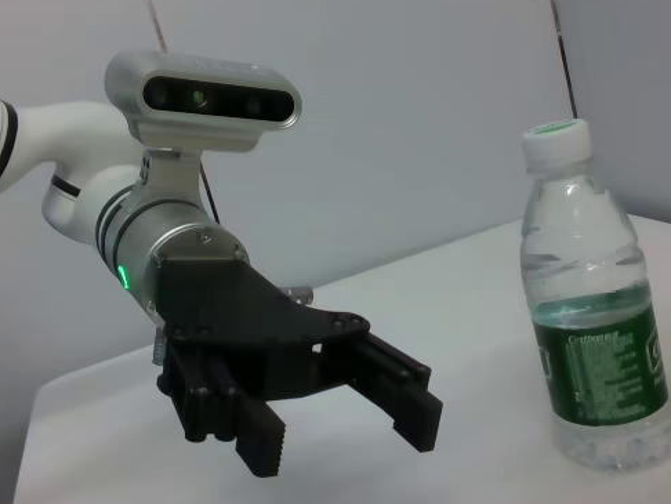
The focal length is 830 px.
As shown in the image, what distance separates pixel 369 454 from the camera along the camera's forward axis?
515 mm

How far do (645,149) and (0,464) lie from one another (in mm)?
704

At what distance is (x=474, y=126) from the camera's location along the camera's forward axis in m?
0.886

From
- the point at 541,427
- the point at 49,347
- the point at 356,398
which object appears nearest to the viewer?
the point at 541,427

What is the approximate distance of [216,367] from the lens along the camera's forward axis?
32.1cm

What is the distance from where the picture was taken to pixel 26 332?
2.697ft

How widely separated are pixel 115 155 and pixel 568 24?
0.558 m

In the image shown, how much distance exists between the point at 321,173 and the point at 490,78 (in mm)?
206

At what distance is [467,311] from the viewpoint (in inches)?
27.56

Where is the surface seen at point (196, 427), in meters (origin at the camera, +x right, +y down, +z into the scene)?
(-0.051, 0.064, 0.308)

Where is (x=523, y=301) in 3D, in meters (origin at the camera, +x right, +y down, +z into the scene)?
(0.153, 0.040, 0.688)

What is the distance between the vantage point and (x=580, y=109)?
899 mm

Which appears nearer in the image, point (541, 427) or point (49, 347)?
point (541, 427)

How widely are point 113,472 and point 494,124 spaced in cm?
53.2

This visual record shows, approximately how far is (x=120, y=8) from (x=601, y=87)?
47.9cm

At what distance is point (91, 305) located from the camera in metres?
0.832

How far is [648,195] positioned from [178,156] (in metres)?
0.564

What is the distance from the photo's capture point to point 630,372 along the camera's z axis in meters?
0.414

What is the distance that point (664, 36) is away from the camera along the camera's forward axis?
2.397 feet

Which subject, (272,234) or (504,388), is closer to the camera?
(504,388)

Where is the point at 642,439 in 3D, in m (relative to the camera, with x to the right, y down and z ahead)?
(0.152, 0.093, 0.425)

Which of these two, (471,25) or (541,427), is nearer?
(541,427)

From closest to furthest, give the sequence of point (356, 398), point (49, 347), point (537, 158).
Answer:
1. point (537, 158)
2. point (356, 398)
3. point (49, 347)
